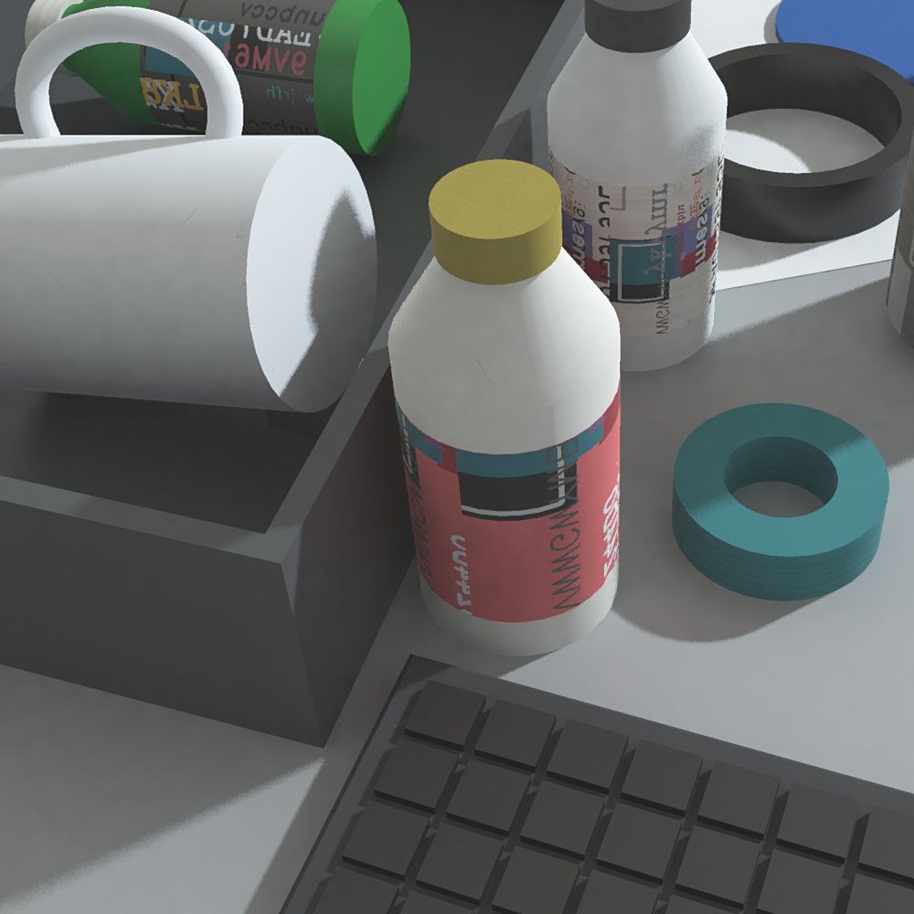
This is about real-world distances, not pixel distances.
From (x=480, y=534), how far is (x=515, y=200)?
88 millimetres

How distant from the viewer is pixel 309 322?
44.6 centimetres

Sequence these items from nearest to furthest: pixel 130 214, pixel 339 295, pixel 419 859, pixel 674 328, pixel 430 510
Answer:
pixel 419 859 < pixel 430 510 < pixel 130 214 < pixel 339 295 < pixel 674 328

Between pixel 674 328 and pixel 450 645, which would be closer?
pixel 450 645

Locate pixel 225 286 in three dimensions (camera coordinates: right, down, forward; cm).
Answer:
(-6.2, -4.5, 41.5)

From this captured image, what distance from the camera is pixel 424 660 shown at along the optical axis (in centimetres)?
41.1

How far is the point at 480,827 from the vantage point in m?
0.374

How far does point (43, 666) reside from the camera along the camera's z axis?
430 mm

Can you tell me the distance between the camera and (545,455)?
373mm

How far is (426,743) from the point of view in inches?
15.48

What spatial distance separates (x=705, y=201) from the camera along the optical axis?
46.5cm

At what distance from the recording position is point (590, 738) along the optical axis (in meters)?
0.387

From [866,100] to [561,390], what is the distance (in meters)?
0.278

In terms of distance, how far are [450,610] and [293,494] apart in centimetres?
7.2

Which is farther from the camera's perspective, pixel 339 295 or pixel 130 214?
pixel 339 295

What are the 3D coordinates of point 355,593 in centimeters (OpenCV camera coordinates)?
(-2.7, 3.6, 41.1)

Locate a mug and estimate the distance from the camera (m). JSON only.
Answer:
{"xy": [178, 245], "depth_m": 0.420}

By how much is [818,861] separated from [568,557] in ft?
0.317
